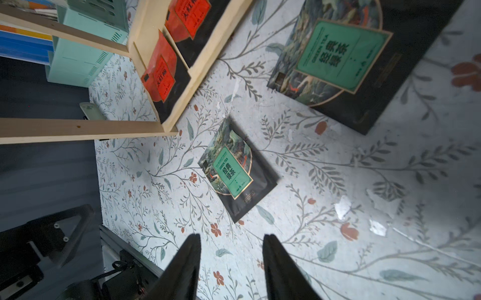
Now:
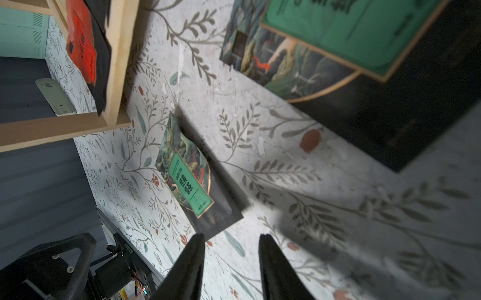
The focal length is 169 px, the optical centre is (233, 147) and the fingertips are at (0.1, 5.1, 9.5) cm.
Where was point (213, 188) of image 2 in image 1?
[252, 170]
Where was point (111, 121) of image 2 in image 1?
[168, 128]
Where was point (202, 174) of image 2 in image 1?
[245, 159]
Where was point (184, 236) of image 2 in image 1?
[215, 224]
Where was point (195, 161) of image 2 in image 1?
[240, 151]
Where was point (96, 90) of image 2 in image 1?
[164, 105]
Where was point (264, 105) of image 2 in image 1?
[293, 111]
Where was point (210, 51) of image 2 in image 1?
[258, 82]
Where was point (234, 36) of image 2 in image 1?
[277, 74]
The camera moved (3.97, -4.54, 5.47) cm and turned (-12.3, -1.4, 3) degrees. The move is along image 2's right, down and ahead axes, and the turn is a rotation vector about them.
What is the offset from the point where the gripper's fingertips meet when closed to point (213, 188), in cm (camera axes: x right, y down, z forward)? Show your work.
In image 1: (252, 170)
Lens distortion: small
With the camera's turn undone = (252, 170) rotated by (12.3, 1.4, -3) degrees = (256, 132)
Disparity in y = 132 - 188 = -56 px
Pixels from centre = 132 - 147 = -15 px
Depth = (focal length * move down - pixels from centre * move ahead) / disparity = (169 * (-4.54) - (-15) * 5.47) / (-56) = (-767.26 - (-82.05)) / (-56) = -685.21 / (-56) = 12.2 cm
Right of the camera ~ -1.4 cm
Down from the camera ~ 2.8 cm
From the fingertips = (right, down, depth) - fingertips = (-1.4, 2.8, 12.2) - (0.1, 5.1, 9.5) = (-1.5, -2.3, 2.7) cm
Between the fingers? no
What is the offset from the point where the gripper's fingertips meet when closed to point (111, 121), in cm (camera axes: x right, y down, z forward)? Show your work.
In image 1: (168, 128)
Lens distortion: small
With the camera's turn undone = (168, 128) rotated by (12.3, 1.4, -3) degrees = (168, 94)
Disparity in x = 168 - 111 = 57 px
Pixels from centre = 168 - 233 = -65 px
Depth = (focal length * move right - pixels from centre * move ahead) / disparity = (169 * 3.97 - (-65) * 5.47) / 57 = (670.93 - (-355.55)) / 57 = 1026.48 / 57 = 18.0 cm
Right of the camera ~ -12.9 cm
Down from the camera ~ -2.5 cm
From the fingertips = (right, down, depth) - fingertips = (-12.9, -2.5, 18.0) - (0.1, 5.1, 9.5) = (-13.0, -7.6, 8.5) cm
Between the fingers? no
